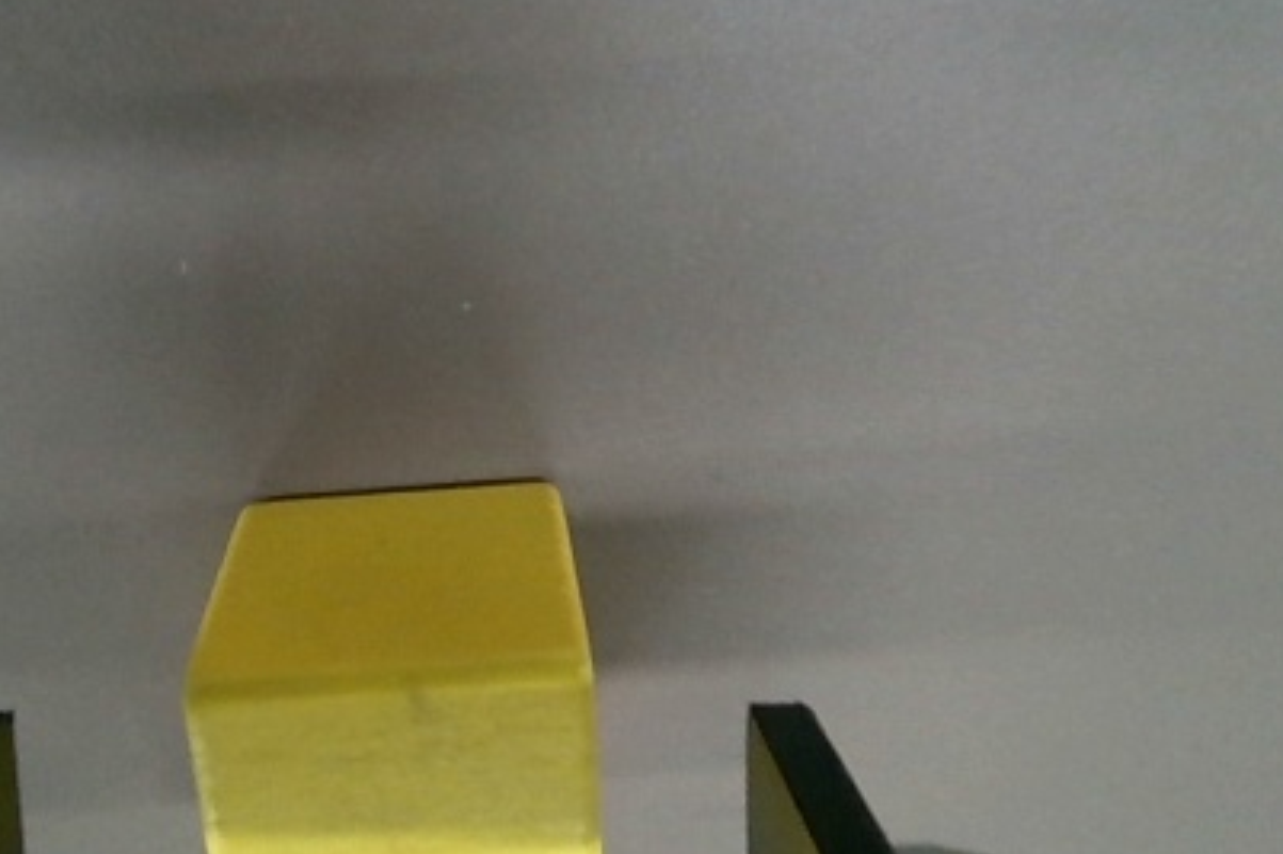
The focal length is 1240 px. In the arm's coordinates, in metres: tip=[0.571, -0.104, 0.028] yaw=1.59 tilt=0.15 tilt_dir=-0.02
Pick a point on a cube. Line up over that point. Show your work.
Cube: at (395, 740)
Spot straight below the gripper: (384, 730)
Gap right in the image ≈ 0.002 m
Gap up in the image ≈ 0.009 m
Image right, in the arm's axes = (cos(yaw), sin(yaw)) = (cos(1.59), sin(1.59)) = (-0.019, 1.000)
Image up, in the arm's axes = (-sin(yaw), cos(yaw)) = (-1.000, -0.019)
Move = gap right × image right + gap up × image up = 0.002 × (-0.019, 1.000) + 0.009 × (-1.000, -0.019) = (-0.009, 0.002) m
Target = tip + move = (0.571, -0.104) + (-0.009, 0.002) = (0.562, -0.102) m
Length of the move = √((-0.009)² + 0.002²) = 0.009 m
Already lined up (within 0.02 m)? 0.009 < 0.02, so yes
